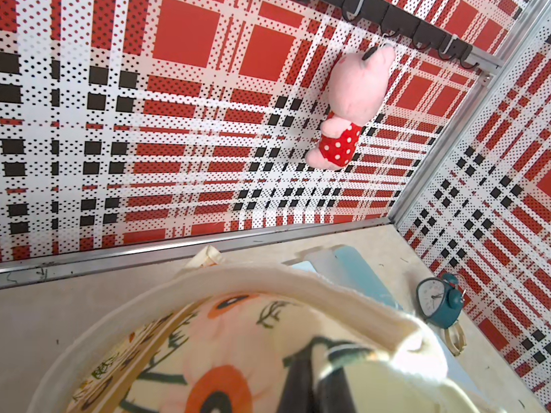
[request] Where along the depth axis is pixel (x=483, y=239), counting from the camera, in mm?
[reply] Close to 775 millimetres.
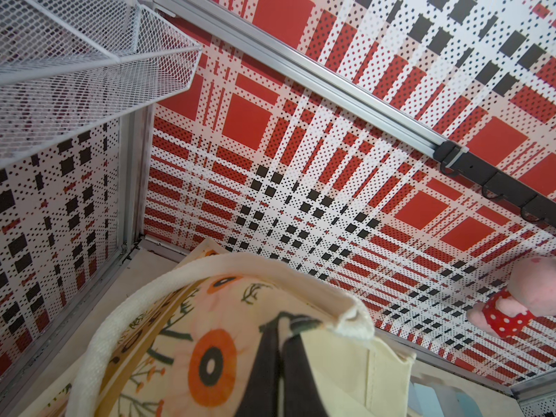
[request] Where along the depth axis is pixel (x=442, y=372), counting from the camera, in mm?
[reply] Close to 652 millimetres.
